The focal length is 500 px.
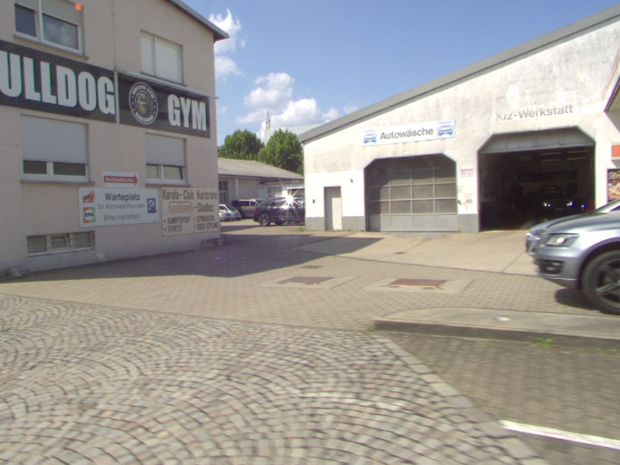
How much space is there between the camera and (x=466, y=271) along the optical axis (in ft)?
33.5

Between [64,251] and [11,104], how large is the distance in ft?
11.7

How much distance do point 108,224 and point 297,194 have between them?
44436mm

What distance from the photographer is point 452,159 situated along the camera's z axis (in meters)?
21.5

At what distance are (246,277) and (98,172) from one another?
18.4 feet

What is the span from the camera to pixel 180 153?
16.0 m

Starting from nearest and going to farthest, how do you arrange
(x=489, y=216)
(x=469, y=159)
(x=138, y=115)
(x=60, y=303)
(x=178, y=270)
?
(x=60, y=303) < (x=178, y=270) < (x=138, y=115) < (x=469, y=159) < (x=489, y=216)

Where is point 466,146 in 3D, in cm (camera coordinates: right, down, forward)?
(631, -340, 2120)

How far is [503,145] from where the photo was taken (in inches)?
831

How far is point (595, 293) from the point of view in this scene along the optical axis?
20.1 ft

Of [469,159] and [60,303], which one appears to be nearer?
[60,303]

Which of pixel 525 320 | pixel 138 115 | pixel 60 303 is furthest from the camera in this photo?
pixel 138 115

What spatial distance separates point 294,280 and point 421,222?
14312 millimetres

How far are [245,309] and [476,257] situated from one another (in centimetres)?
815

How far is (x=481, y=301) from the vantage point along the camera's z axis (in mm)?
7091

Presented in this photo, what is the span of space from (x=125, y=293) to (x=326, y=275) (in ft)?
13.3

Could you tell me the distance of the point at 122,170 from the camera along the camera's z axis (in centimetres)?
1362

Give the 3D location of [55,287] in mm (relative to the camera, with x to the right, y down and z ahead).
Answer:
(-4829, 1009, 8986)

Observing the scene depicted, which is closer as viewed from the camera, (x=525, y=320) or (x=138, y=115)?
(x=525, y=320)

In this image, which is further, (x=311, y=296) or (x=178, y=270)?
(x=178, y=270)

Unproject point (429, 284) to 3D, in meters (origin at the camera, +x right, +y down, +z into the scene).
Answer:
(1.94, 0.82, 8.50)

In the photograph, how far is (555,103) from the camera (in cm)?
1979

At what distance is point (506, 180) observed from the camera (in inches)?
1367
